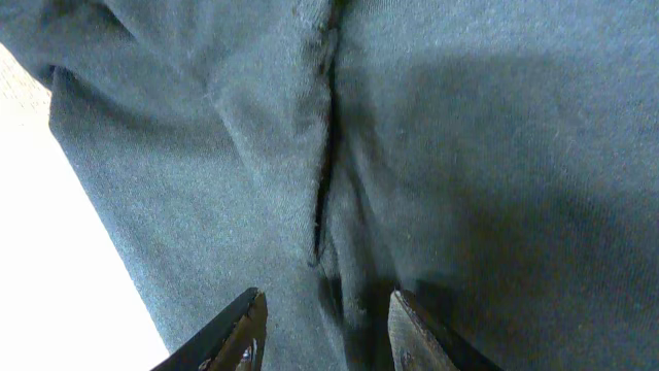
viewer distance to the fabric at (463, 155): 9.0 cm.
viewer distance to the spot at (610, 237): 8.1 cm.
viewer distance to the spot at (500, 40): 8.2 cm.
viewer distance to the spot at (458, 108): 8.8 cm.
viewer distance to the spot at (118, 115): 13.1 cm.
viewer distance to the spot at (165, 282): 12.7 cm.
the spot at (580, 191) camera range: 8.1 cm.
